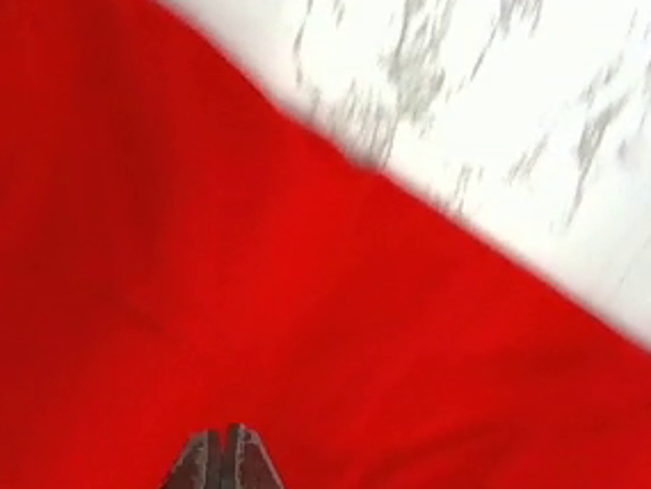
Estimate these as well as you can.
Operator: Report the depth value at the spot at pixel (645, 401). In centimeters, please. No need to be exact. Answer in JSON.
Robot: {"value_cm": 45}
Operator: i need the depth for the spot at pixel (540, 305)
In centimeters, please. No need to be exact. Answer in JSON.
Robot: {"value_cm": 37}
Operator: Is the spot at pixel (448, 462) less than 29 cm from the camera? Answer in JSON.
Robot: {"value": false}
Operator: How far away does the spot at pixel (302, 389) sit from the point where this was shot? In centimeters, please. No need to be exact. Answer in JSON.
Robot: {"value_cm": 31}
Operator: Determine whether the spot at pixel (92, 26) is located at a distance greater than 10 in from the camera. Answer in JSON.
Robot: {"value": false}
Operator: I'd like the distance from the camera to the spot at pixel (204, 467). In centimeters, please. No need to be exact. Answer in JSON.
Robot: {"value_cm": 12}
